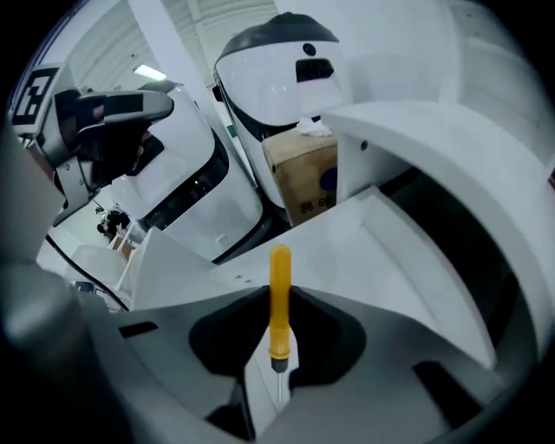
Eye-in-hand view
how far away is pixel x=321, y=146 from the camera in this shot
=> I'd say 23.9 centimetres.
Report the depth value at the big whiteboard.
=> The camera can't see the big whiteboard from here.
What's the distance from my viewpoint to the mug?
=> I don't see a mug.
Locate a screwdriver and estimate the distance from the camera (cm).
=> x=279, y=299, 8.4 centimetres
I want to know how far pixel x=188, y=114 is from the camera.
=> Somewhere near 33.9 centimetres.
